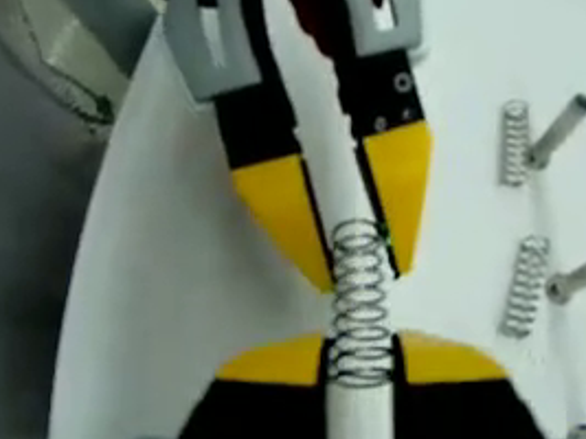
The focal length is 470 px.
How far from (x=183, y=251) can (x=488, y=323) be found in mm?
150

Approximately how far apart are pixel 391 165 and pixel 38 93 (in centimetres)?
24.4

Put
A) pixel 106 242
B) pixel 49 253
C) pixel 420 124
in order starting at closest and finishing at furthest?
pixel 420 124, pixel 106 242, pixel 49 253

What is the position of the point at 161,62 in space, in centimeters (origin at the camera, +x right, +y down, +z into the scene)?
(-8.2, -9.1, 26.1)

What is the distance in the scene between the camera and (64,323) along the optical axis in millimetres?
207

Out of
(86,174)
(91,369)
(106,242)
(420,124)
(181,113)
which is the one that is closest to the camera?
(420,124)

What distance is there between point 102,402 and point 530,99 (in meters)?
0.29

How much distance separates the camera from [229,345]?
20.6 centimetres

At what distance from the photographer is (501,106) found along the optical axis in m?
0.25

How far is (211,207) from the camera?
0.753 ft

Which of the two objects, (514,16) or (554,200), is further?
(514,16)

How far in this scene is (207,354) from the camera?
8.03 inches

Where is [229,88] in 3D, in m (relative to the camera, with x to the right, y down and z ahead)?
(-0.019, -0.037, 0.130)

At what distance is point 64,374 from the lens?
0.20 m

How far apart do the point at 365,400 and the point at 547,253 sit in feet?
0.39

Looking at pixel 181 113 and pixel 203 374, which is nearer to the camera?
pixel 203 374

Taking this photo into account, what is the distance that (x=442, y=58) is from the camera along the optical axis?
264mm

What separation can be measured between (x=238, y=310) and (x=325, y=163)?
8.7cm

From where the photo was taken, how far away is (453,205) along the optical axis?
0.23 m

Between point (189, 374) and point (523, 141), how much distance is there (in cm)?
21.4

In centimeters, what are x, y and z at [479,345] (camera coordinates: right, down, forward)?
(8.5, 6.4, 20.3)

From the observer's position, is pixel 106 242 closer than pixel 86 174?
Yes

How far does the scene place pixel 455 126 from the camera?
0.25 metres
